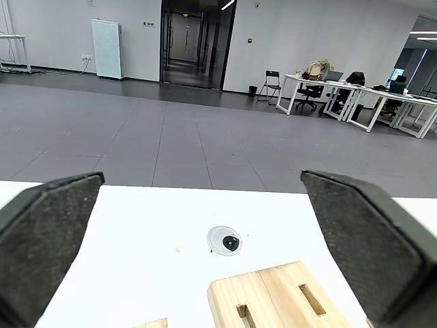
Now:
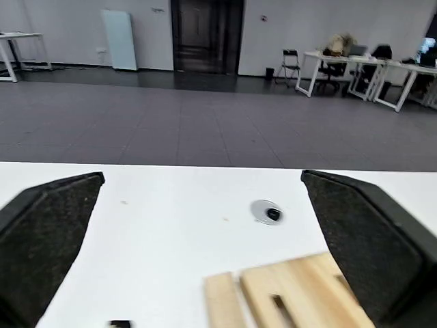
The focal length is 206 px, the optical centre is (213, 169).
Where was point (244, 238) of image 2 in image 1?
[198, 269]
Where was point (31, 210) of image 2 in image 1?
on the gripper
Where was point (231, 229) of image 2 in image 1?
[186, 257]
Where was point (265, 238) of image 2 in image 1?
[220, 268]
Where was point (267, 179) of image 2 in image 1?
[232, 201]
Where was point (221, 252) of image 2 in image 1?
[170, 286]
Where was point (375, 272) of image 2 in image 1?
on the gripper
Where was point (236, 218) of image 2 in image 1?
[193, 244]
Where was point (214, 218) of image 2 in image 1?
[168, 244]
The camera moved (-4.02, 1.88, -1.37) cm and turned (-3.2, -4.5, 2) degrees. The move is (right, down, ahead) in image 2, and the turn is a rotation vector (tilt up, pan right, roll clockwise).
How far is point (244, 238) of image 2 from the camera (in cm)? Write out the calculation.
Same point in image 1: (198, 269)
Lens distortion: small
Without the rotation = (198, 269) rotated by (3.2, 4.5, -2) degrees = (218, 255)
Disparity in x = 218 - 244 = -26 px
Pixels from centre = 218 - 213 = 5 px
Depth = (focal length * move right - pixels from centre * move ahead) / disparity = (206 * (-4.02) - 5 * (-1.37)) / (-26) = (-828.12 - (-6.85)) / (-26) = -821.27 / (-26) = 31.6 cm
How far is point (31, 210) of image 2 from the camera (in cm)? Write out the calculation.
Same point in image 1: it moves with the camera, so can't triangulate
Depth ≈ 6.0 cm
